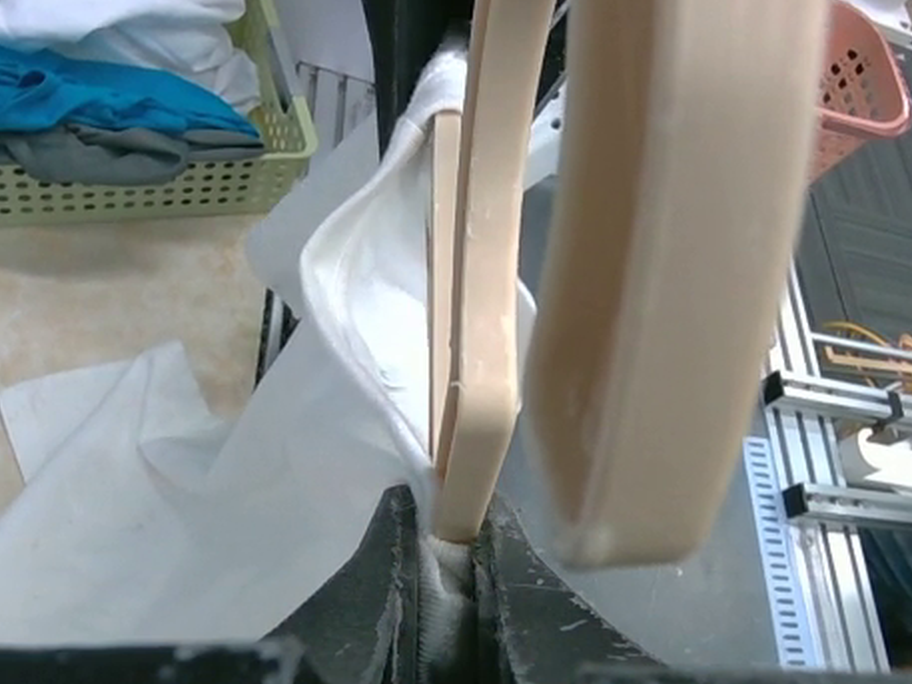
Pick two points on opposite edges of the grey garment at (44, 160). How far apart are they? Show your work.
True size ≈ 3.6 cm
Edge pixels: (44, 181), (46, 129)
Apparent size = √((46 - 44)² + (181 - 129)²) = 52 px
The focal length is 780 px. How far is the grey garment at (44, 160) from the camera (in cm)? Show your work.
Depth = focal length × true size / apparent size = 780 × 3.6 / 52 = 54.0 cm
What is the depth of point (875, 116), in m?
0.871
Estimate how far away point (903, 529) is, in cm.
80.7
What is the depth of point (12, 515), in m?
0.521
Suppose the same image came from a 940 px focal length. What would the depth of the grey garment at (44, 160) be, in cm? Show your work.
Depth = focal length × true size / apparent size = 940 × 3.6 / 52 = 65.1 cm
